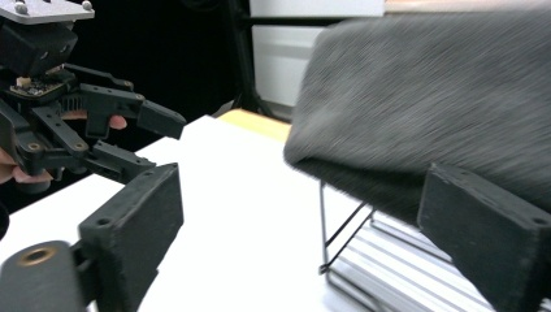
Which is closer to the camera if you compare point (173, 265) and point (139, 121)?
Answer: point (139, 121)
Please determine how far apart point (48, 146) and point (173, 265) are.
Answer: 251 millimetres
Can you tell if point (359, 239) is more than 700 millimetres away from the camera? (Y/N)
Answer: N
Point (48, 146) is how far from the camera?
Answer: 179 millimetres
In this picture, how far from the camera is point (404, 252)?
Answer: 346 millimetres
